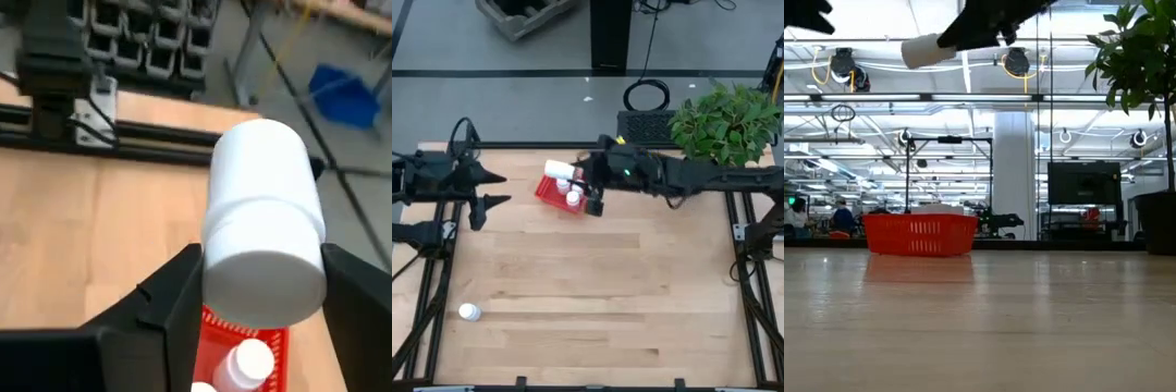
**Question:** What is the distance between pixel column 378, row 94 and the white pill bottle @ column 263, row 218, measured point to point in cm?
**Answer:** ~320.0 cm

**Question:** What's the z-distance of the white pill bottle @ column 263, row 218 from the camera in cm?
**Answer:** 9.6 cm, roughly.

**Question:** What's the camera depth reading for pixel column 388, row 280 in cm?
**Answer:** It's 7.4 cm away.

